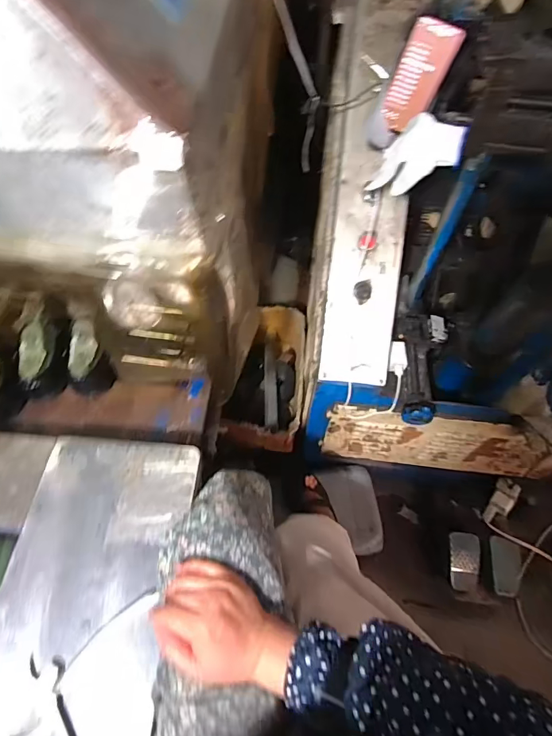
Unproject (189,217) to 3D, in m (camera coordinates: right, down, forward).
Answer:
(-0.085, -0.148, 0.411)

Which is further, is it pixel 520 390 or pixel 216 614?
pixel 520 390

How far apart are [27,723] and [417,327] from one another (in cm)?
87.3

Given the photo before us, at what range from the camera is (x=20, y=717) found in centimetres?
49.5

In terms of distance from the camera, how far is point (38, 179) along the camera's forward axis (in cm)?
36.9

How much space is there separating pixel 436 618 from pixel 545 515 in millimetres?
422

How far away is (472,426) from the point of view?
0.95 metres

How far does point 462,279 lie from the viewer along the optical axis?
49.36 inches

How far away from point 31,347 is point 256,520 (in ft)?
1.56

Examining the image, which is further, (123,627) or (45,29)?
(123,627)

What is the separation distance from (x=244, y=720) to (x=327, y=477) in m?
0.82

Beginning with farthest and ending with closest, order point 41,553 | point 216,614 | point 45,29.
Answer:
point 41,553 > point 216,614 > point 45,29

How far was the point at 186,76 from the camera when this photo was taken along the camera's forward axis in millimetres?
366

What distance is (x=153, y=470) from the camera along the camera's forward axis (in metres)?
0.63

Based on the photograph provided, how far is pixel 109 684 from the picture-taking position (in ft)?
1.68

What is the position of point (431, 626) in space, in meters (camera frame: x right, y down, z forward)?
(0.412, 0.685, 1.247)

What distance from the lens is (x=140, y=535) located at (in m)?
0.59

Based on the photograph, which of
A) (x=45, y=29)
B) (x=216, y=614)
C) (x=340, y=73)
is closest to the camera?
(x=45, y=29)

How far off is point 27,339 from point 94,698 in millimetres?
520

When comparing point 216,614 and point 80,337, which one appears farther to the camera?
point 80,337

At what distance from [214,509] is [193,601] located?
118 mm

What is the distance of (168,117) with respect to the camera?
33.8 cm

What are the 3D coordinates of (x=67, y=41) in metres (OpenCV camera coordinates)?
(-0.152, -0.237, 0.290)
